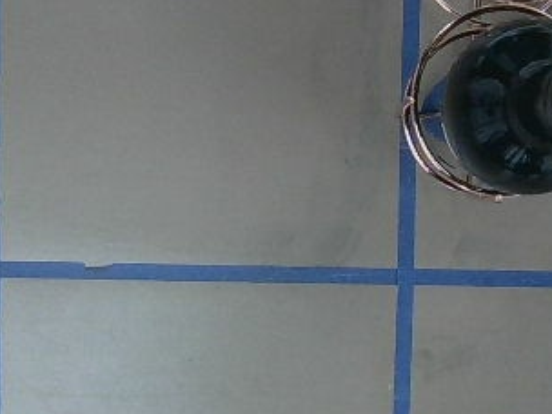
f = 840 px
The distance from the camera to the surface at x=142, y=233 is 51 centimetres.
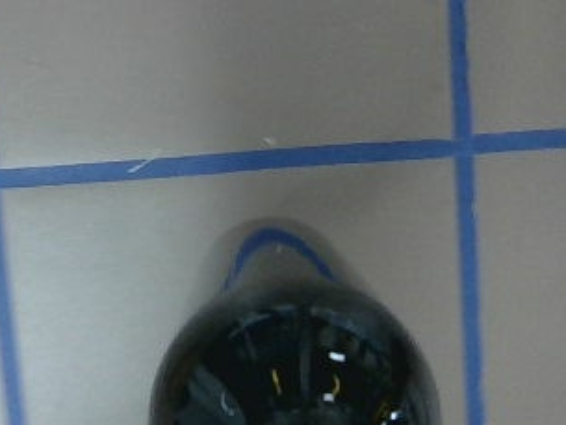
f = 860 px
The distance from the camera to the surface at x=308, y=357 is 21 centimetres.
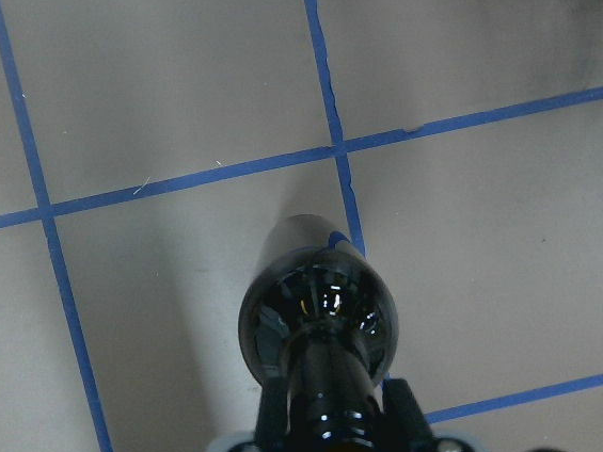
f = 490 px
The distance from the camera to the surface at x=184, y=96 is 39 centimetres.
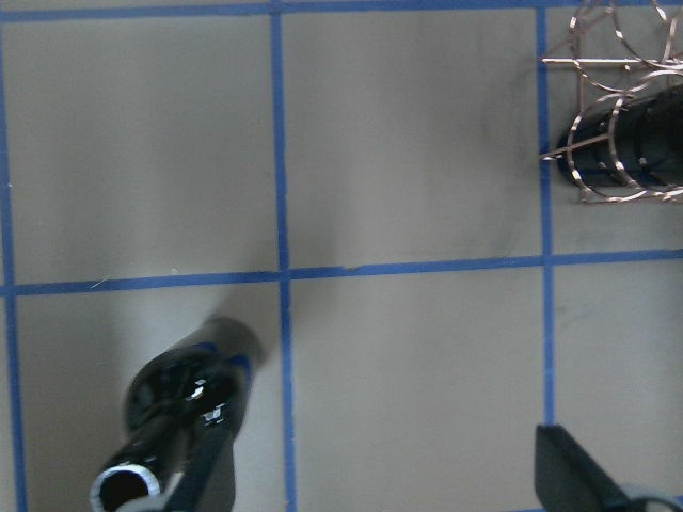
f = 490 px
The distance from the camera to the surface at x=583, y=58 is 46 centimetres.
